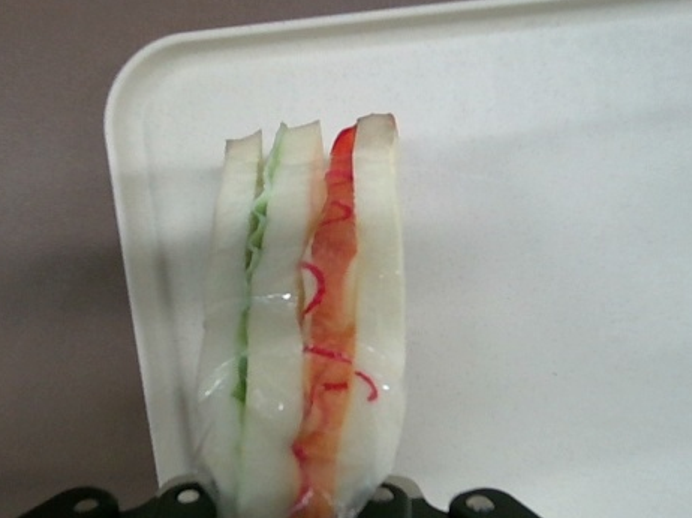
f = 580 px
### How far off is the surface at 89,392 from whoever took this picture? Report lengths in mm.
242mm.

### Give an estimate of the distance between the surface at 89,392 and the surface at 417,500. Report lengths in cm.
17.5cm.

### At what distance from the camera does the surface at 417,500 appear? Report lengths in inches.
4.6in.

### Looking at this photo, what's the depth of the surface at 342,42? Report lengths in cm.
21.9cm.

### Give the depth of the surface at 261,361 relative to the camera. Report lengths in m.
0.120m.

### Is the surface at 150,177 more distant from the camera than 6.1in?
Yes.

